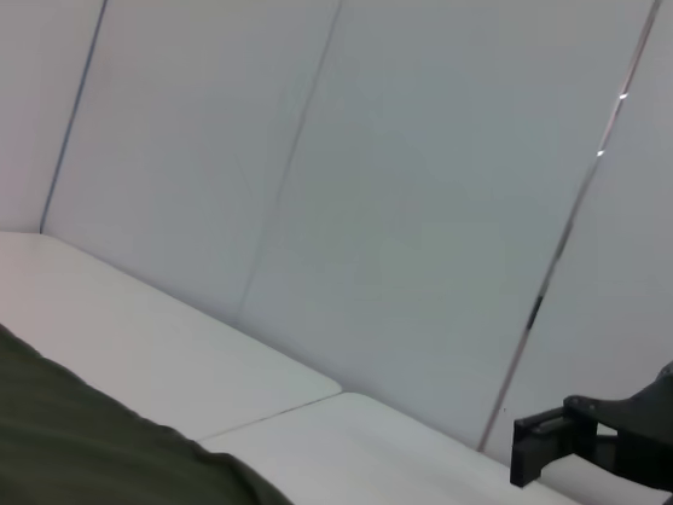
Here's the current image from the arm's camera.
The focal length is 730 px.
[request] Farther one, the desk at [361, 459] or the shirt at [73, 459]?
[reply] The desk.
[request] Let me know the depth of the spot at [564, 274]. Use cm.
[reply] 83.3 cm or so.
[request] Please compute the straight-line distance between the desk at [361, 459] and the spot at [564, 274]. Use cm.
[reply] Close to 31.1 cm.
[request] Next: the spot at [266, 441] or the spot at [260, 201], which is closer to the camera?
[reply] Closer: the spot at [266, 441]
